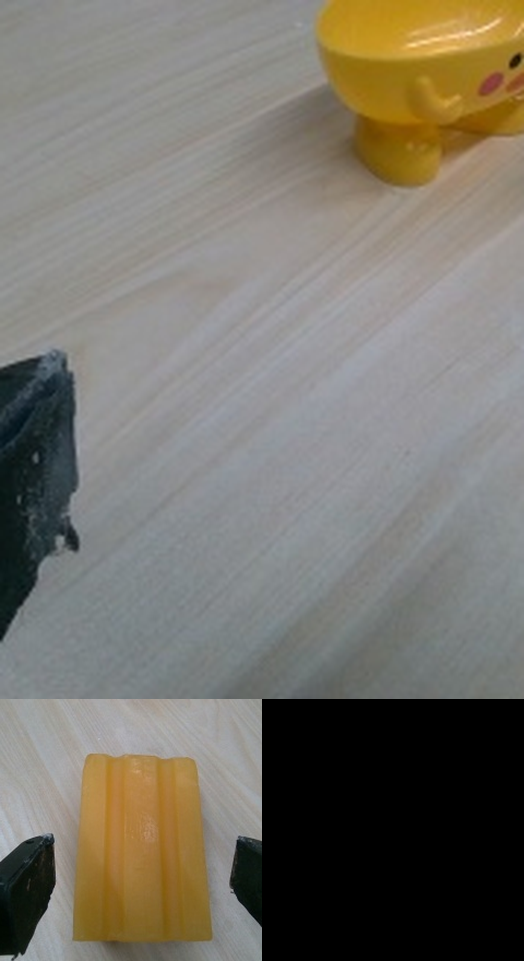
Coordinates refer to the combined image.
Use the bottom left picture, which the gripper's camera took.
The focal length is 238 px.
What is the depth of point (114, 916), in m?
0.123
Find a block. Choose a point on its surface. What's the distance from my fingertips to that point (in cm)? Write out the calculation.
Where the fingertips would meet: pixel (138, 843), depth ≈ 11.2 cm
Block: pixel (140, 841), depth ≈ 13.2 cm
Forward = object depth - fingertip depth = 13.2 - 11.2 = 2.0 cm
Right of the fingertips ≈ 0.3 cm
Down from the fingertips ≈ 0.0 cm
Distance = sqrt(forward^2 + right^2 + down^2) = sqrt(2.0^2 + 0.3^2 + 0.0^2) = 2.0 cm
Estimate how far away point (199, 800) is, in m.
0.141
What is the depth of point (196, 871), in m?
0.129
